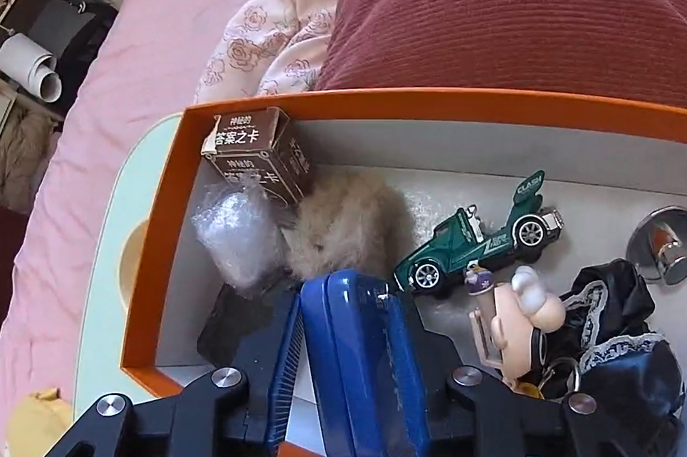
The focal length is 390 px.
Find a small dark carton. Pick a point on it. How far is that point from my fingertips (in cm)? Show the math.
Where the fingertips would meet: at (346, 314), depth ≈ 12.9 cm
Small dark carton: at (258, 147), depth ≈ 14.9 cm
Forward = object depth − fingertip depth = 14.9 − 12.9 = 2.0 cm
Right of the fingertips ≈ -3.4 cm
Down from the fingertips ≈ -6.0 cm
Total distance = √(forward² + right² + down²) = √(2.0² + (-3.4)² + (-6.0)²) = 7.2 cm
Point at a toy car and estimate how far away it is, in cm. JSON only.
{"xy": [457, 243], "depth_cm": 13.8}
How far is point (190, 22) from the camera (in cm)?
67.4
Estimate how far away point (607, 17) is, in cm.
13.3
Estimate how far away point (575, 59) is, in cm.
14.3
